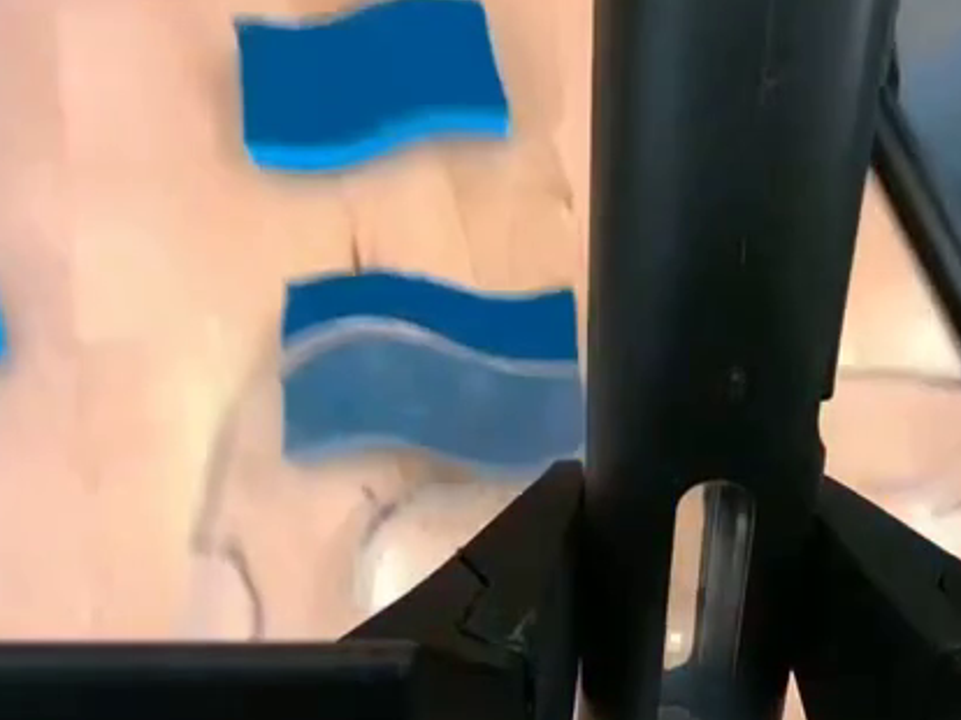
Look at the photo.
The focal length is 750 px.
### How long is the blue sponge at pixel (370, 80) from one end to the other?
0.103 m end to end.

